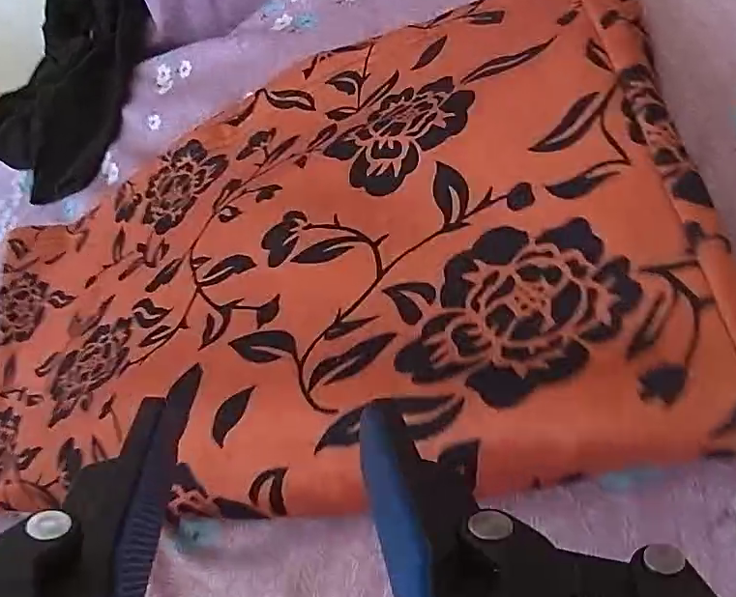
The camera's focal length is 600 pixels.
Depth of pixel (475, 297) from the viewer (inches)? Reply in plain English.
The distance between the lens and pixel (475, 297) is 7.6 inches.

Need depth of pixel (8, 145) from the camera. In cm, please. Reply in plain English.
Relative to the camera, pixel (8, 145) sits at a depth of 58.2 centimeters.

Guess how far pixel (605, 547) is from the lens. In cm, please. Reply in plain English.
The estimated depth of pixel (605, 547) from the camera is 14.6 centimeters.

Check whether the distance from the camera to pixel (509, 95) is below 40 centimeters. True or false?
True

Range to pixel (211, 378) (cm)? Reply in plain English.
Looking through the camera, pixel (211, 378) is about 22.8 centimeters away.

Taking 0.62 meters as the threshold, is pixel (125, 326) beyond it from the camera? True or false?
False

